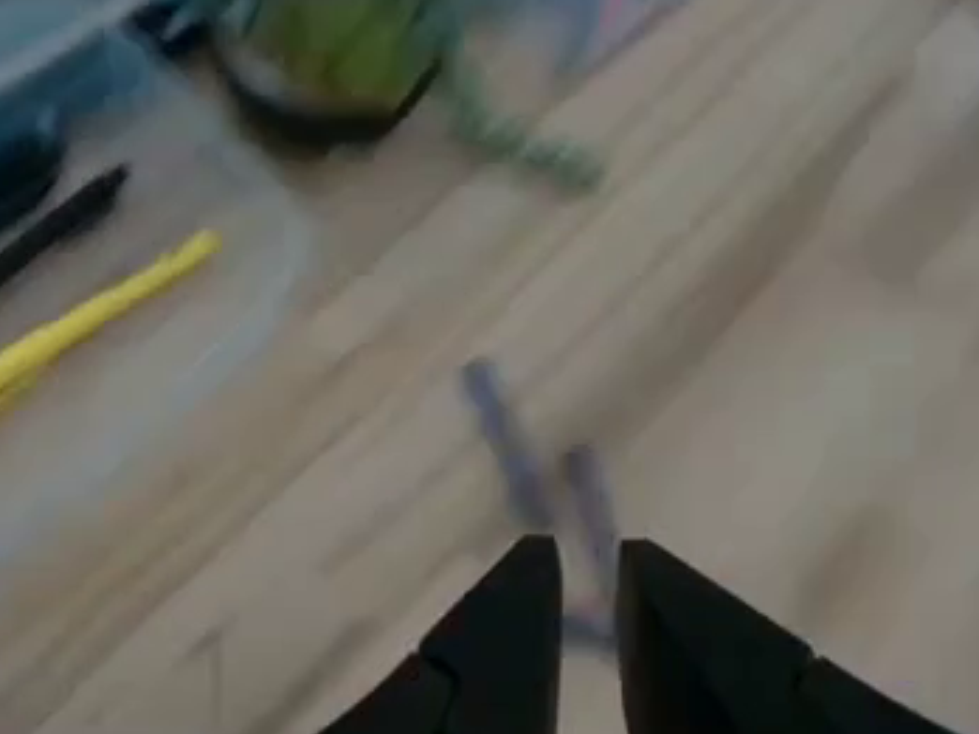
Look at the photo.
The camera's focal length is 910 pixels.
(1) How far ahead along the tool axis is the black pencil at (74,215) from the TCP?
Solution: 28.5 cm
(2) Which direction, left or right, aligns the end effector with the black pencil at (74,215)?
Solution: Left
